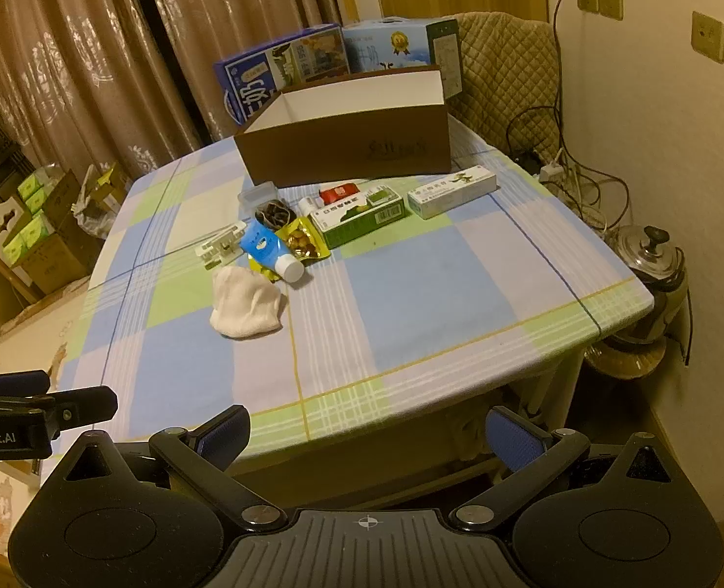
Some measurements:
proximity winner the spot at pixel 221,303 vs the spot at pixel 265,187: spot at pixel 221,303
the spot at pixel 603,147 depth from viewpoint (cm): 80
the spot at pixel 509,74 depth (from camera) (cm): 84
